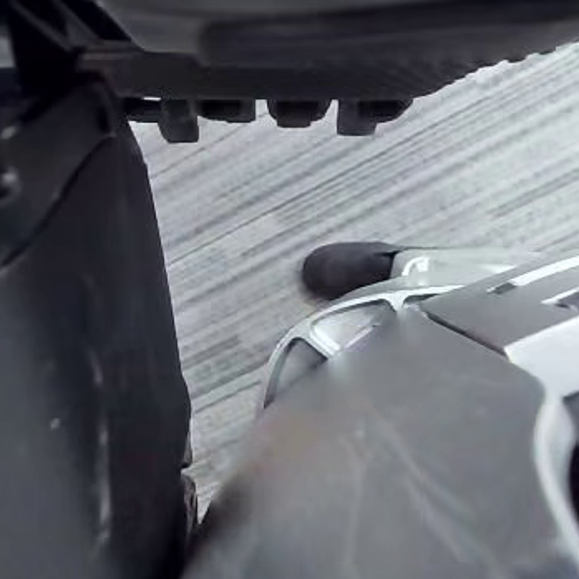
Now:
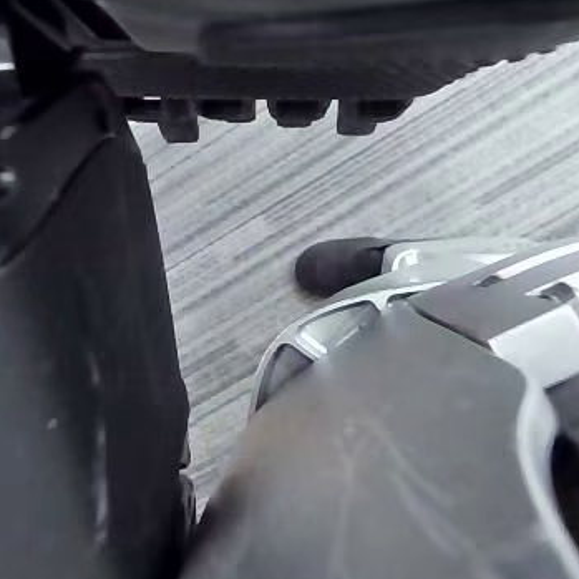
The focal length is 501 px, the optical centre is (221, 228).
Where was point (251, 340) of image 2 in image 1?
[253, 337]
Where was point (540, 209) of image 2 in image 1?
[554, 225]
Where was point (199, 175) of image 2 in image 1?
[212, 168]
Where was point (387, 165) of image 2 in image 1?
[402, 170]
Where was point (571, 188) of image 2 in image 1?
out of view
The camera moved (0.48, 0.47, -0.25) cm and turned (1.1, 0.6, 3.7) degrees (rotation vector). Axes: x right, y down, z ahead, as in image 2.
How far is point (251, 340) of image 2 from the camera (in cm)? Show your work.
In image 1: (253, 337)
Lens distortion: small
Without the rotation = (253, 337) rotated by (-1.1, -0.6, -3.7) degrees = (255, 345)
Parallax in y = 345 − 340 = 5 px, too small to triangulate
Estimated depth ≈ 58.4 cm
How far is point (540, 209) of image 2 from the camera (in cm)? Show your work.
In image 1: (554, 225)
Lens distortion: small
Without the rotation = (554, 225) rotated by (-1.1, -0.6, -3.7) degrees = (546, 213)
Parallax in x = 546 − 540 = 6 px, too small to triangulate
Estimated depth ≈ 51.2 cm
